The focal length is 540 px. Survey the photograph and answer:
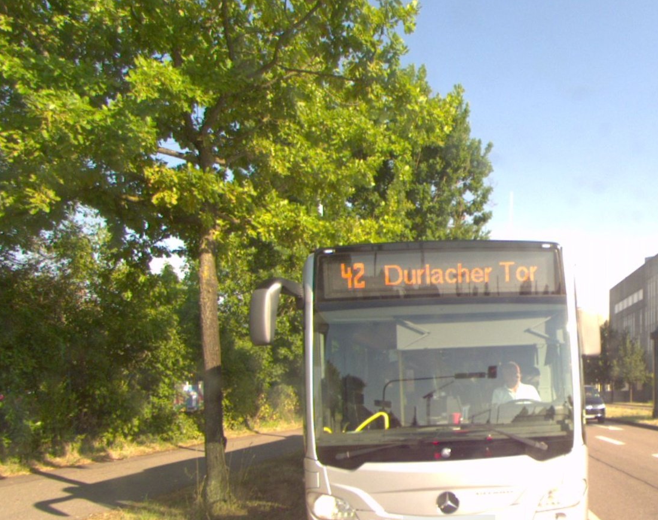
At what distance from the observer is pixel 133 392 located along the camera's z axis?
652 inches

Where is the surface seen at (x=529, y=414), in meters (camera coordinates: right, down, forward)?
(1.98, 1.48, 5.12)

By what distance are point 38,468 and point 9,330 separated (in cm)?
255

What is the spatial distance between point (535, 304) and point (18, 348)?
430 inches

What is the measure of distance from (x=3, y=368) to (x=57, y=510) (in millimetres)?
4160

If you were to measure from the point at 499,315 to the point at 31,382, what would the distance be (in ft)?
34.5

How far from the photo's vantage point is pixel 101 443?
13496mm

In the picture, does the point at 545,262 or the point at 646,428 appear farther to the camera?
the point at 646,428

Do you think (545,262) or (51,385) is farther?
(51,385)

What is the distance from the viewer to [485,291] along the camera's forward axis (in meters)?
4.67

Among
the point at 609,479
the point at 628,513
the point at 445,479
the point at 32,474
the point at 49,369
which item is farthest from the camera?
the point at 49,369

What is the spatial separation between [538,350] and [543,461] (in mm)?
990

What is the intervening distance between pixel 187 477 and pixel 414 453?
790 centimetres

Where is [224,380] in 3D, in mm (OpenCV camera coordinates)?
(-3281, 4035, 19975)

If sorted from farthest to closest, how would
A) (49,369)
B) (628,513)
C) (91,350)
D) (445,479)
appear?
(91,350)
(49,369)
(628,513)
(445,479)

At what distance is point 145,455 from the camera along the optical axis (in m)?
14.3

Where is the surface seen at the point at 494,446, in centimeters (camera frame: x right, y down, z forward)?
(133, 147, 420)

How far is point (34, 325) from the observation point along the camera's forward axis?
12428 mm

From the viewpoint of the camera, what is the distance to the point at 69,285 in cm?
1193

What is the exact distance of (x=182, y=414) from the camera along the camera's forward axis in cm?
1683

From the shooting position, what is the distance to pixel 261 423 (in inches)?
887

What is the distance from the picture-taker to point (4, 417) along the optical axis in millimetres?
11462

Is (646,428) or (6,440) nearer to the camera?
(6,440)
